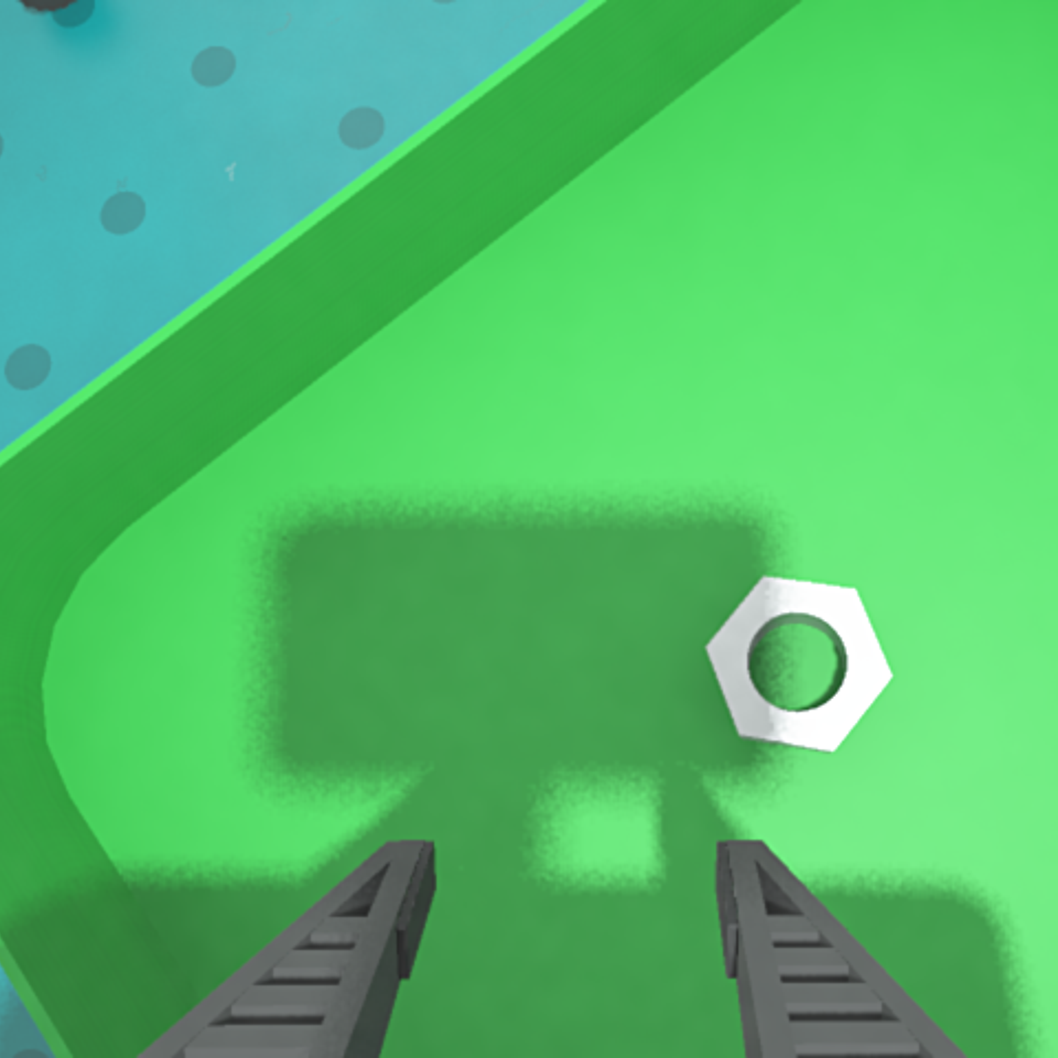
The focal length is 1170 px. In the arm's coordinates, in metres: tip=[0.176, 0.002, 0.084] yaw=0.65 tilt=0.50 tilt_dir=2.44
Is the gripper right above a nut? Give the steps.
Nut: pixel (821, 616)
Going straight down, the gripper lands at: (662, 835)
Offset right in the image ~ 0.033 m
Offset up in the image ~ 0.043 m
Image right, in the arm's axes = (cos(yaw), sin(yaw)) = (cos(0.65), sin(0.65)) = (0.796, 0.605)
Image up, in the arm's axes = (-sin(yaw), cos(yaw)) = (-0.605, 0.796)
Move = offset right * image right + offset up * image up = 0.033 * (0.796, 0.605) + 0.043 * (-0.605, 0.796) = (0.000, 0.054) m
New position = tip + move = (0.176, 0.002) + (0.000, 0.054) = (0.176, 0.056) m
Length of the move = sqrt(0.000**2 + 0.054**2) = 0.054 m
Lined up (within 0.02 m)? 0.054 >= 0.02, so no
